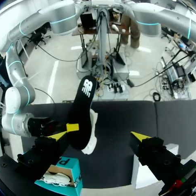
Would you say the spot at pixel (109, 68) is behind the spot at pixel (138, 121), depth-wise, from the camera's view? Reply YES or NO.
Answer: YES
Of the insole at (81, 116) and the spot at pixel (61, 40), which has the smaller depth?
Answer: insole at (81, 116)
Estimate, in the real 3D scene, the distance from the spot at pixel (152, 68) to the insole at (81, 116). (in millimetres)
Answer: 1963
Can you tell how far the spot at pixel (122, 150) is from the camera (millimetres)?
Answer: 486
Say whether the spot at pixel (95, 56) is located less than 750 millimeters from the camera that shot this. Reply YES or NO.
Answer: NO
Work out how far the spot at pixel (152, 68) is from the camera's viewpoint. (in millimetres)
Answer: 1570
